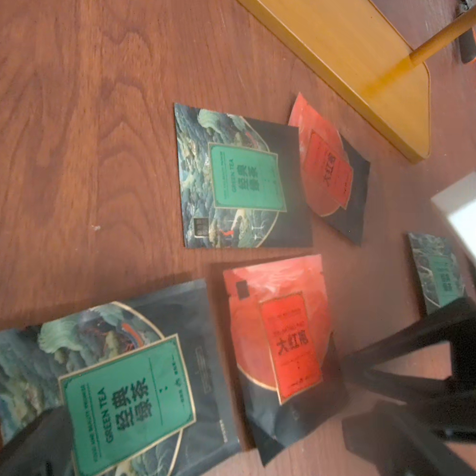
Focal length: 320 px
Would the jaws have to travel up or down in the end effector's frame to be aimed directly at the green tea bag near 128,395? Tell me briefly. It's down in the gripper's frame.
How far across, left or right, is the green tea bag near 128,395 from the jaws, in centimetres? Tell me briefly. I'd say 4.0 cm to the left.
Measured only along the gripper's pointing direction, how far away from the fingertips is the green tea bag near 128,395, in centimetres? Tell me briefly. About 3.0 cm along the axis.
